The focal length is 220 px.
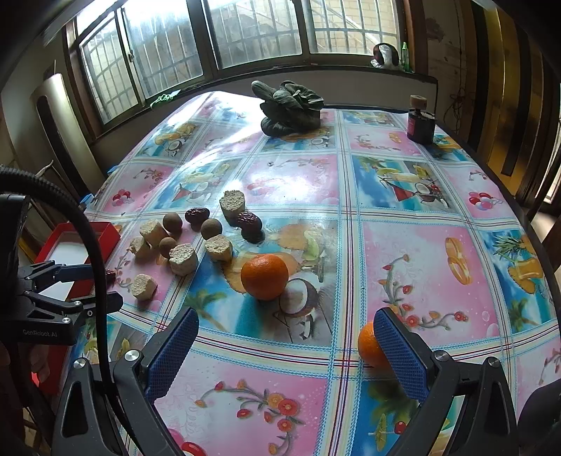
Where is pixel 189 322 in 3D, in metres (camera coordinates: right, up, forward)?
(-0.048, -0.038, 0.101)

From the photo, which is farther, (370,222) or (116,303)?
(370,222)

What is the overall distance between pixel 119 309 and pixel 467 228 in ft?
1.187

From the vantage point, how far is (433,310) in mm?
133

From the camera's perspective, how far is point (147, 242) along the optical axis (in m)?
0.220

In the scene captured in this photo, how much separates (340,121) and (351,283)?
15.87 inches

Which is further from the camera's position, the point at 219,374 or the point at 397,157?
the point at 397,157

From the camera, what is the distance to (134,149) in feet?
1.288

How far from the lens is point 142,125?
1.161m

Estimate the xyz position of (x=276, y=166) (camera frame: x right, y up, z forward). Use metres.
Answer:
(-0.009, 0.120, 0.295)

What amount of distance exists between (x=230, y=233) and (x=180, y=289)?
0.076 m

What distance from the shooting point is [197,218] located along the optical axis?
0.755ft

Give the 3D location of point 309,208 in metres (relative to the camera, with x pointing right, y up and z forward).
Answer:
(0.029, 0.043, 0.225)

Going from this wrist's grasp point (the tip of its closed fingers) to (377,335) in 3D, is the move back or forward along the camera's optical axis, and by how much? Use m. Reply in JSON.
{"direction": "back", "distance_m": 0.026}

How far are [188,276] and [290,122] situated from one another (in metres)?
0.345

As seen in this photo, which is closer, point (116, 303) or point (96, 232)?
point (116, 303)

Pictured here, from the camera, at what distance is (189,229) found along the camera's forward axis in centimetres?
23.5

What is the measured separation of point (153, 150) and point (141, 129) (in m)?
1.324

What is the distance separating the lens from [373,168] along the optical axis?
0.865ft

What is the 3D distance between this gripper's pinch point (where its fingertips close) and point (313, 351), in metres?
0.039

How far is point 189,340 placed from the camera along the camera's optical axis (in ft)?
0.323

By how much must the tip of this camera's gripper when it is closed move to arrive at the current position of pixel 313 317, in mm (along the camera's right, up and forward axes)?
(21, -13, 21)

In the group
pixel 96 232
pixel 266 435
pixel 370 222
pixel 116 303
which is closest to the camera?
pixel 266 435

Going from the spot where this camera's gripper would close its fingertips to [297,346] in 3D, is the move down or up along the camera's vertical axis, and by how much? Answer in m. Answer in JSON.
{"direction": "down", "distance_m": 0.030}

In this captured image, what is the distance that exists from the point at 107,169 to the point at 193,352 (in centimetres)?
217.1

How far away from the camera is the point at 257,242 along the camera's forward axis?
205 millimetres

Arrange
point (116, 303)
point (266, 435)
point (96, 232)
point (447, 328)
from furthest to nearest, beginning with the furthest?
point (96, 232) > point (116, 303) > point (447, 328) > point (266, 435)
